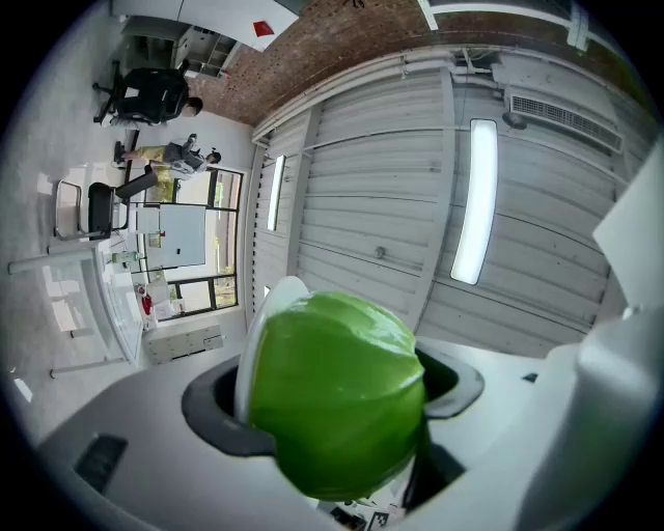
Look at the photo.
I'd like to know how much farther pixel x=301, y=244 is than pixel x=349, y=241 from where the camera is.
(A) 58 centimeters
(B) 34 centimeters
A
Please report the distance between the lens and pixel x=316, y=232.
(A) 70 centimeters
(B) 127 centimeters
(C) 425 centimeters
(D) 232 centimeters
D
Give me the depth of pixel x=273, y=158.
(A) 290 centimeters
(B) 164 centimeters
A
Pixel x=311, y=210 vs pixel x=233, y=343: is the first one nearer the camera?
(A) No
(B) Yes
B
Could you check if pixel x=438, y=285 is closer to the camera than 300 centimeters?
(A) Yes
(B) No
A
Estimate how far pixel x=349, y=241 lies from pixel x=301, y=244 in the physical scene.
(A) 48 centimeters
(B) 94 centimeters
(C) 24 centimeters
B
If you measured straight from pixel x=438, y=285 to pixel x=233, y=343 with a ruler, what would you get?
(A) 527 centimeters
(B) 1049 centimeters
A
